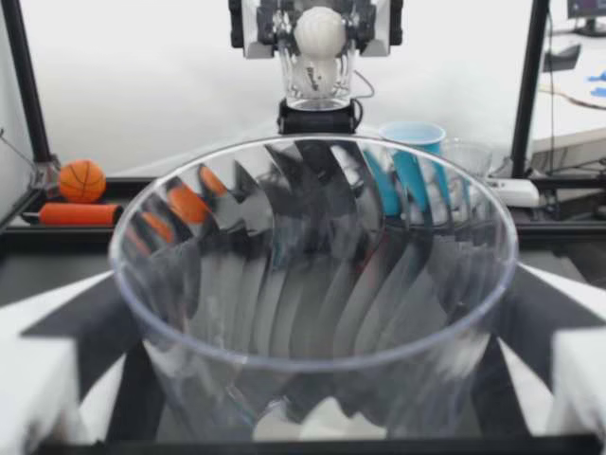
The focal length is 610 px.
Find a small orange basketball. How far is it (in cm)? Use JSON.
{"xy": [81, 181], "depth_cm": 88.2}
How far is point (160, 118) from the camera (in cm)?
100.9
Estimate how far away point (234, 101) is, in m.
1.048
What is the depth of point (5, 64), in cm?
83.8
